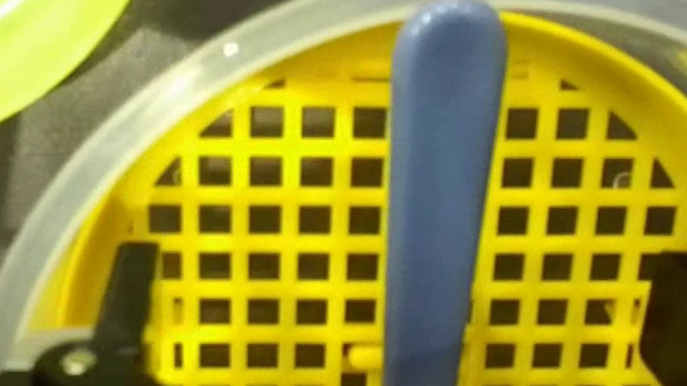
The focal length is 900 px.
(1) The round yellow perforated basket @ (x=268, y=236) — depth? No need to be exact.
Solution: 20 centimeters
(2) Kindly provide the distance between the round yellow perforated basket @ (x=268, y=236) and the flat blue stick-like utensil @ (x=447, y=175). No need to be exact.
Solution: 6 centimeters
(3) Would you say the flat blue stick-like utensil @ (x=447, y=175) lies more than 20 centimeters from where the camera is? Yes or no?
Solution: no
